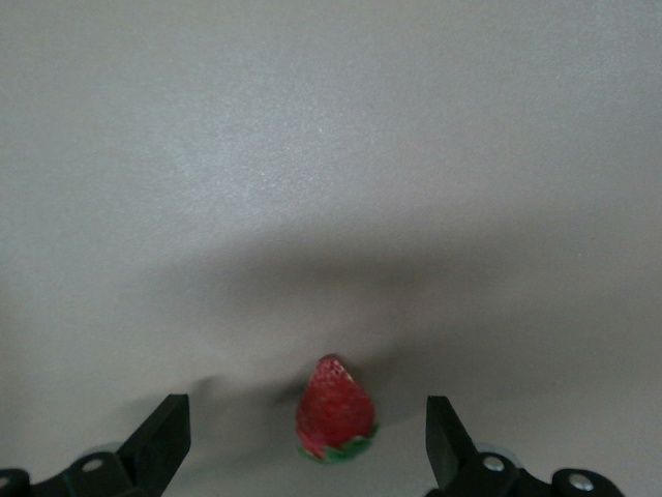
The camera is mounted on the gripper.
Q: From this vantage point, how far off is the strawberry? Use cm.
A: About 14.2 cm.
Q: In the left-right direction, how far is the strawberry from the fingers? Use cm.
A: 1.1 cm right.
